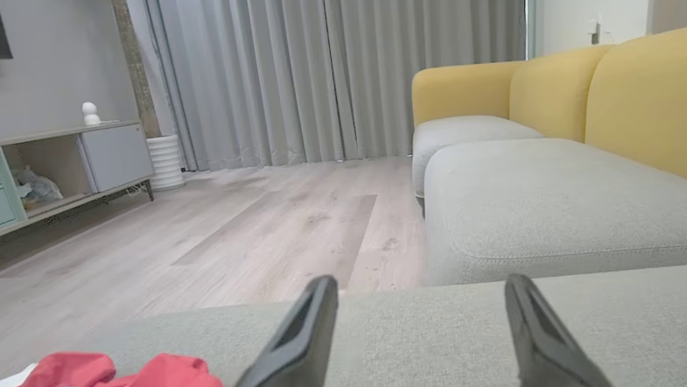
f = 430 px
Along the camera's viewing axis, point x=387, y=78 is 3.61 meters out.
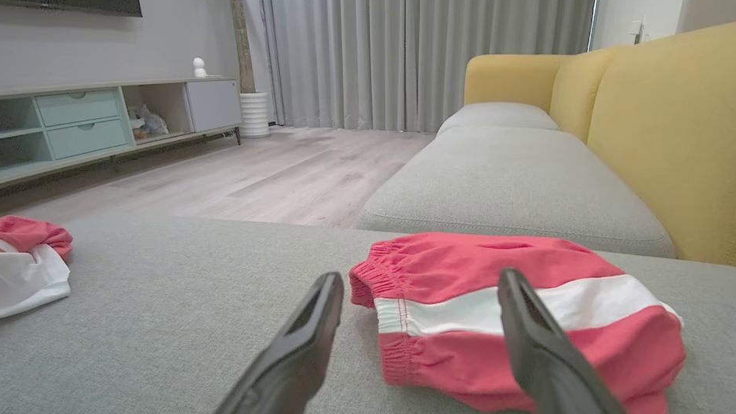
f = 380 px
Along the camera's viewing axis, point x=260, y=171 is 2.39 meters out.
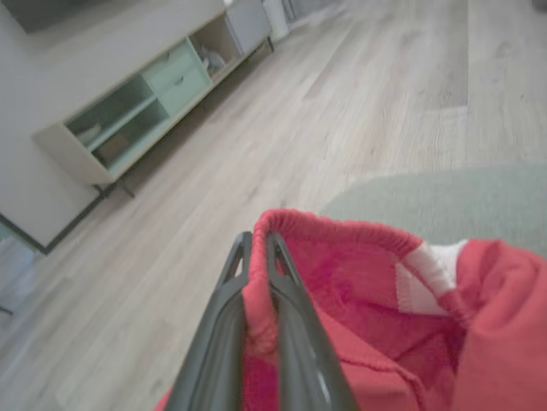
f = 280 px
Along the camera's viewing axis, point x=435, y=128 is 0.91 meters out.
